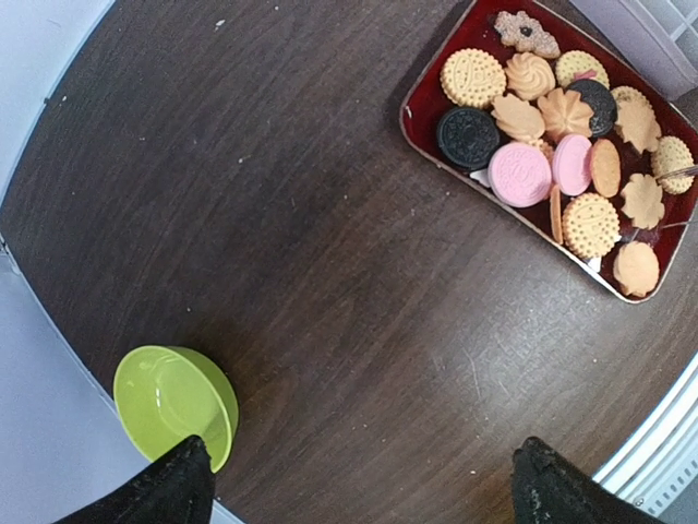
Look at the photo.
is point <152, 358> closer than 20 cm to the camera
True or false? false
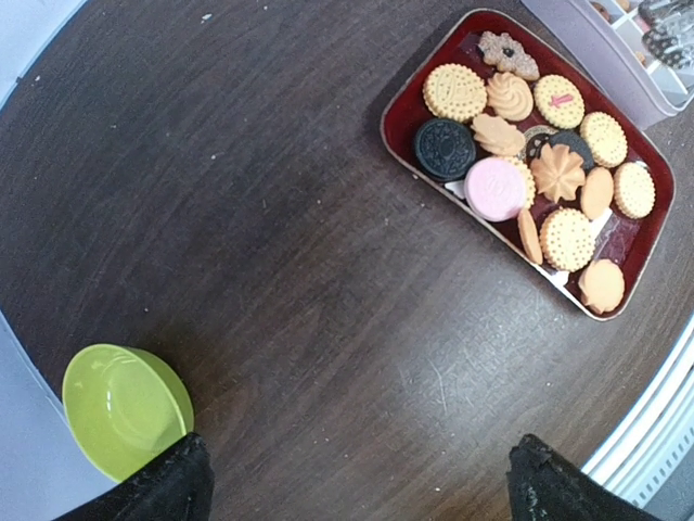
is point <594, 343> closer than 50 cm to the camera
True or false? true
